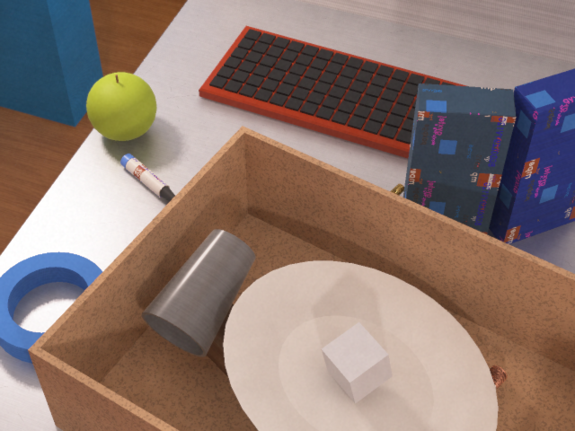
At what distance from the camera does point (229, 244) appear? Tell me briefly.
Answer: Estimated at 33.0 inches.
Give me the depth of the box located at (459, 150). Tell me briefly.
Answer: Close to 34.4 inches.
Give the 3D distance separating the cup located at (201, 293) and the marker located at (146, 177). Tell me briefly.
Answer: That's roughly 9.6 inches.
